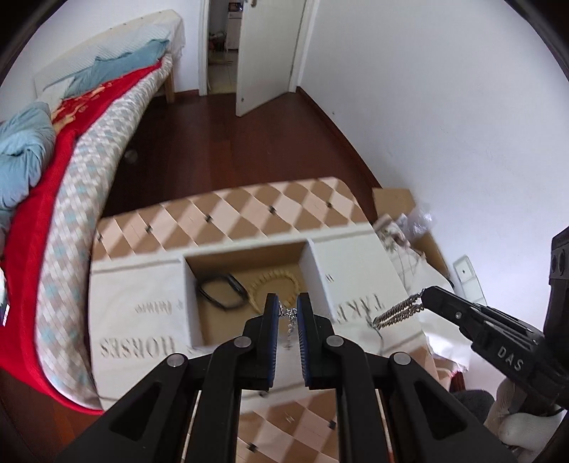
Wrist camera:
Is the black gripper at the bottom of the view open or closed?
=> Closed, or nearly so
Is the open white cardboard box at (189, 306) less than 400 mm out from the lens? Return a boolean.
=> True
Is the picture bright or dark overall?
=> Bright overall
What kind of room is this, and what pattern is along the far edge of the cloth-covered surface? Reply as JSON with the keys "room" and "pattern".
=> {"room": "bedroom", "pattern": "checkered diamonds"}
